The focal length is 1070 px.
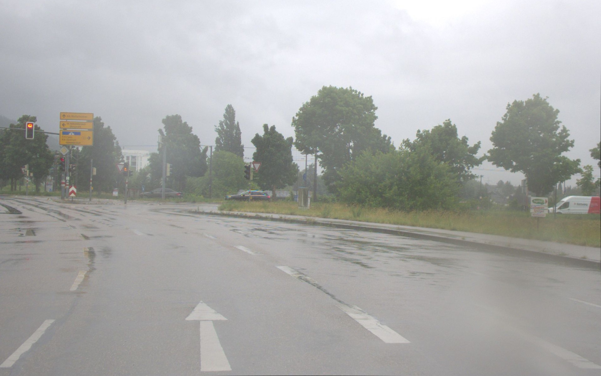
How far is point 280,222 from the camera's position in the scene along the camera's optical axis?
159 ft

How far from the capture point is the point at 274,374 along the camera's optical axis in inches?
354

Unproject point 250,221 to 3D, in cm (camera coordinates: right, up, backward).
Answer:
(-238, -185, -5328)

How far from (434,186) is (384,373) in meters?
64.9

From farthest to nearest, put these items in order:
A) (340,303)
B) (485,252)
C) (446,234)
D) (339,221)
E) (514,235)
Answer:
1. (339,221)
2. (446,234)
3. (514,235)
4. (485,252)
5. (340,303)

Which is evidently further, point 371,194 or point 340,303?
point 371,194

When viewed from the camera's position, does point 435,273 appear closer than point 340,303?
No

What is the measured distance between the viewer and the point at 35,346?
10124 mm

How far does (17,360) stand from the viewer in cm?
972

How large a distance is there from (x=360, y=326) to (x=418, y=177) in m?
60.5

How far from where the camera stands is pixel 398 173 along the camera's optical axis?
73.2 meters

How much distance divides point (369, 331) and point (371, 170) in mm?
62913

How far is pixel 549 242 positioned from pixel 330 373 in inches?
832

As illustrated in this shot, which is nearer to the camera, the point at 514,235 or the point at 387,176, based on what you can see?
the point at 514,235

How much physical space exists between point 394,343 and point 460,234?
2438 centimetres

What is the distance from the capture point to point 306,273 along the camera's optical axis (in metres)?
19.1

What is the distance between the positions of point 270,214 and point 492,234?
25788 mm

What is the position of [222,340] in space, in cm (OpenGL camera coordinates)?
(-78, -158, -1090)

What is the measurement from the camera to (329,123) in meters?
79.7

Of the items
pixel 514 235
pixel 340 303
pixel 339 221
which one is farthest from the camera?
pixel 339 221

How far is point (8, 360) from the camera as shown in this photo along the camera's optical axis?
9.59m

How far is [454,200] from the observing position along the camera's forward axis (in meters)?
74.4

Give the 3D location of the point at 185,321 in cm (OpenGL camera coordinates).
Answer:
(-130, -157, -1236)
